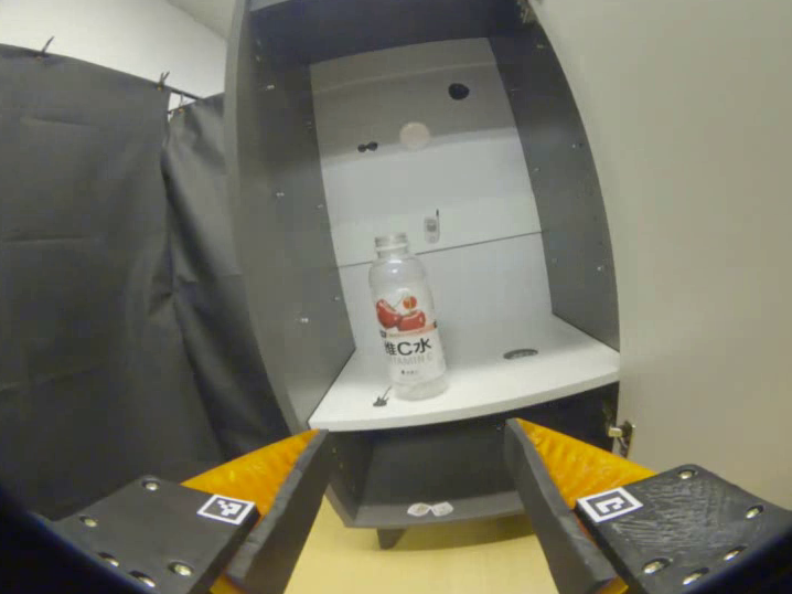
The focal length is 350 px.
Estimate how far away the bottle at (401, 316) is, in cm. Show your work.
Physical size ≈ 6.2 cm
Opposite edges: (378, 322), (434, 310)
Size in the image = √((434 - 378)² + (322 - 310)²) = 57 px
Distance = focal length · physical size / size in the image = 350 · 6.2 / 57 = 38.1 cm
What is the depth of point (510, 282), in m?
0.612
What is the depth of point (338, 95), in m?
0.630
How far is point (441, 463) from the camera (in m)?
0.492
